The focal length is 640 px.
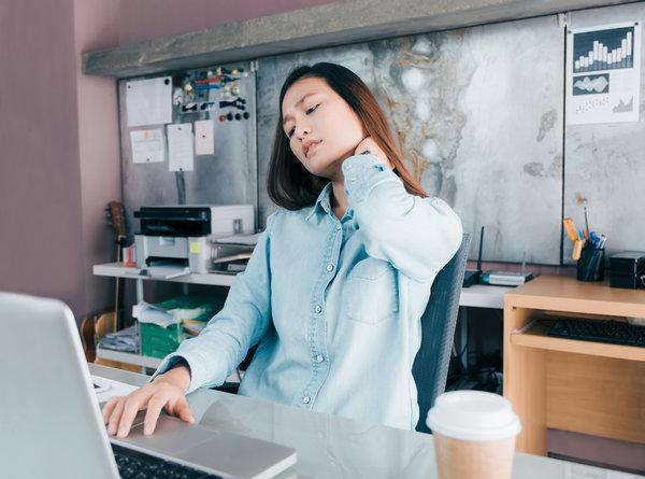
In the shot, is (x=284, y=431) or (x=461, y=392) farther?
(x=284, y=431)

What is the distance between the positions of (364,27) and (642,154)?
3.56 ft

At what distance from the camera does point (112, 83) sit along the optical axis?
11.3 feet

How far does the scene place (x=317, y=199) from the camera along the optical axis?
1.36 meters

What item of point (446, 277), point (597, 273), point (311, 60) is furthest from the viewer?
point (311, 60)

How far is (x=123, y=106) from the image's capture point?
11.4 ft

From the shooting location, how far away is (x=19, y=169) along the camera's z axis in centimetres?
342

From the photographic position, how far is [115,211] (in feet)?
10.9

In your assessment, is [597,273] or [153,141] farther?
[153,141]

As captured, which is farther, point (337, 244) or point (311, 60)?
point (311, 60)

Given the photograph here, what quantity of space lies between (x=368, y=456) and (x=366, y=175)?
22.2 inches

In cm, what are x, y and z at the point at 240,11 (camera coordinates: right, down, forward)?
(-39, -109, 305)

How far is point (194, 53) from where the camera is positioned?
9.37ft

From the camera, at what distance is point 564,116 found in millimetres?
2301

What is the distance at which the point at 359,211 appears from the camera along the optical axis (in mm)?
1123

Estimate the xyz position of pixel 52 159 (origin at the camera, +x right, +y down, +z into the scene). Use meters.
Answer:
(-1.42, -0.42, 3.33)

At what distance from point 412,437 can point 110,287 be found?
291 centimetres

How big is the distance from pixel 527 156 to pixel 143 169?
202 centimetres

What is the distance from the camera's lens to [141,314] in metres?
2.79

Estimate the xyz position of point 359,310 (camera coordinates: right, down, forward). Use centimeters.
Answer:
(7, 13, 118)

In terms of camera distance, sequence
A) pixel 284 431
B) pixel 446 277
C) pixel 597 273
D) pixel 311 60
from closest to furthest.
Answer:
1. pixel 284 431
2. pixel 446 277
3. pixel 597 273
4. pixel 311 60

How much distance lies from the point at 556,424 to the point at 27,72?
3055 millimetres

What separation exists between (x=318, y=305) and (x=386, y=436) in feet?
1.47
